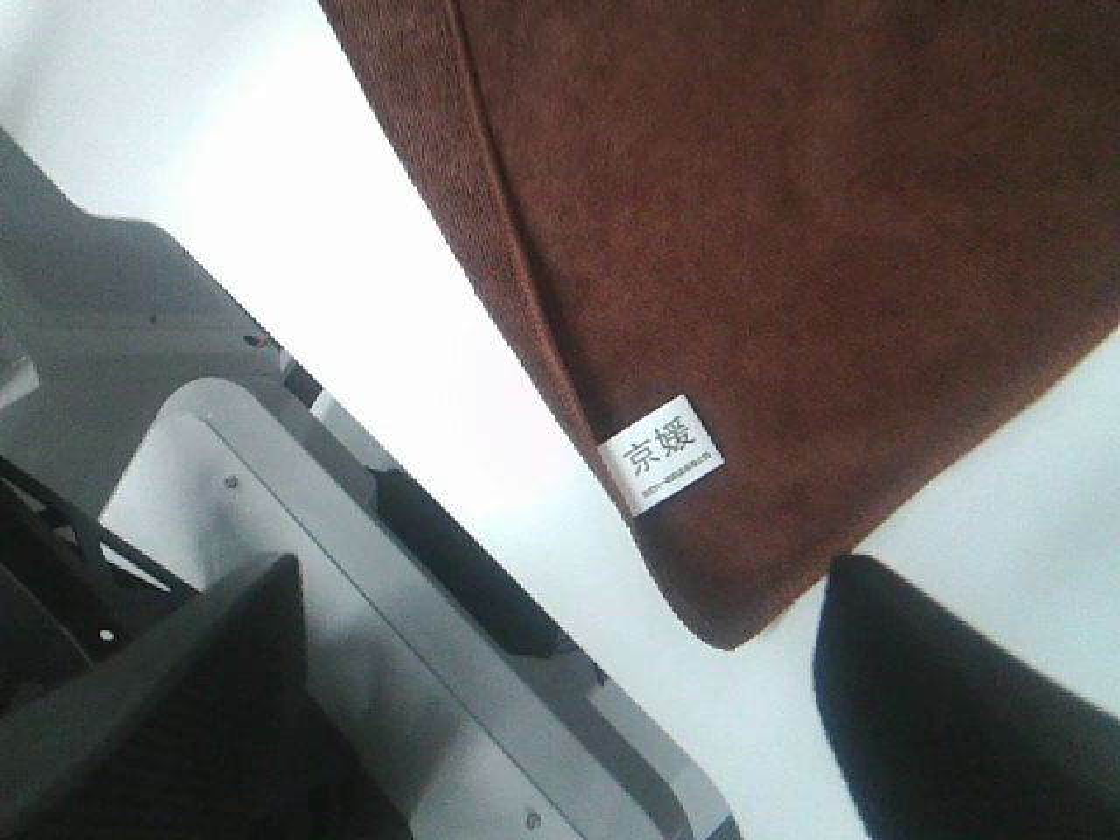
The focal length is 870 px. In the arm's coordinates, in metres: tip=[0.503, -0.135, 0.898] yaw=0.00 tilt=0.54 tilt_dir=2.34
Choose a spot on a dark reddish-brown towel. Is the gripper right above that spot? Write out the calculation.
Dark reddish-brown towel: pixel (826, 219)
Going straight down, the gripper lands at: (739, 504)
Gap right in the image ≈ 0.025 m
Gap up in the image ≈ 0.080 m
Image right, in the arm's axes = (cos(yaw), sin(yaw)) = (cos(0.00), sin(0.00)) = (1.000, 0.000)
Image up, in the arm's axes = (-sin(yaw), cos(yaw)) = (0.000, 1.000)
Move = gap right × image right + gap up × image up = 0.025 × (1.000, 0.000) + 0.080 × (0.000, 1.000) = (0.025, 0.080) m
Target = tip + move = (0.503, -0.135) + (0.025, 0.080) = (0.528, -0.055) m
Length of the move = √(0.025² + 0.080²) = 0.084 m
Lined up (within 0.02 m)? 0.084 ≥ 0.02, so no
